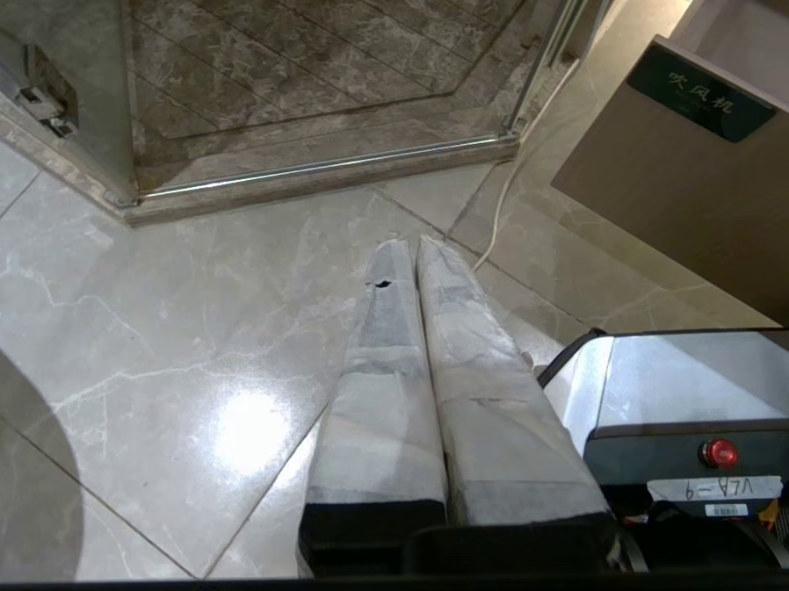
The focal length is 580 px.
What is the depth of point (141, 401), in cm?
74.7
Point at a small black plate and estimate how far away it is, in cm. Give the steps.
Position in the image: (699, 104)
Edges: (639, 60), (759, 128)
Size in pixels = sqrt((759 - 639)^2 + (128 - 60)^2) = 138 px
Physical size ≈ 9.6 cm
Depth = focal length * physical size / size in pixels = 580 * 9.6 / 138 = 40.3 cm
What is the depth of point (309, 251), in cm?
80.2
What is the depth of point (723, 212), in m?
0.498
